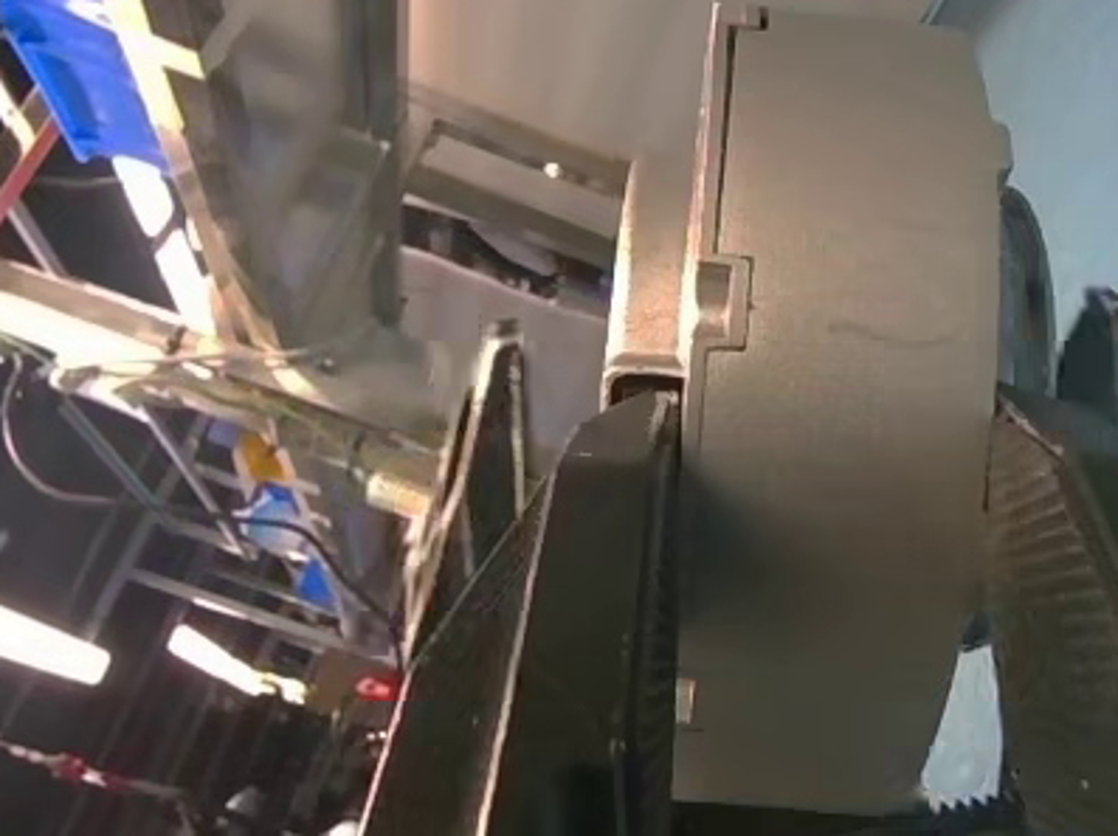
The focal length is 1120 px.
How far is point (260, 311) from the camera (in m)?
0.85
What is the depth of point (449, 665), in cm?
7.0
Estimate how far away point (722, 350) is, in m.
0.09
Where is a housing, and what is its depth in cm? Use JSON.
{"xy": [829, 409], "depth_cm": 9.1}
